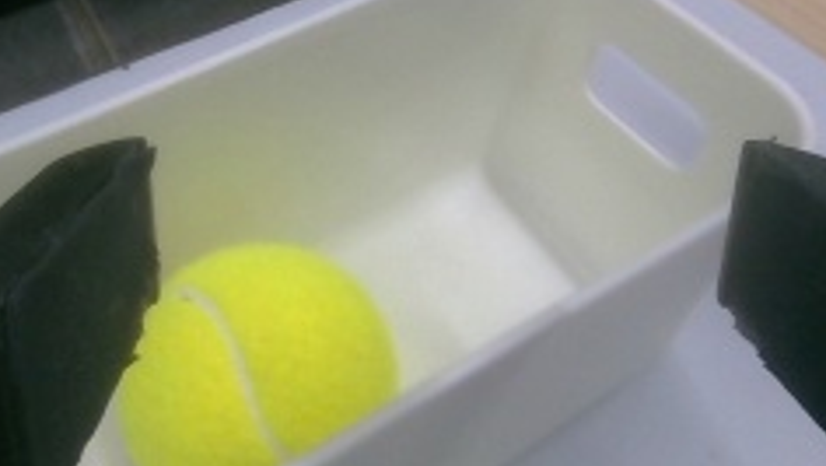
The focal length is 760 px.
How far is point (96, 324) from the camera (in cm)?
8.0
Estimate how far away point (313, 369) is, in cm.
16.9
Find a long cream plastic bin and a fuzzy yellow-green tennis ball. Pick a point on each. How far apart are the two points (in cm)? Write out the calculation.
Long cream plastic bin: at (470, 120), depth: about 24.8 cm
Fuzzy yellow-green tennis ball: at (264, 366), depth: about 16.6 cm
Difference in the image plane: about 7.8 cm
Depth difference = 24.8 - 16.6 = 8.2 cm
Distance = sqrt(difference in the image plane^2 + depth difference^2) = sqrt(7.8^2 + 8.2^2) = 11.3 cm
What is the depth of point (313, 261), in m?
0.191
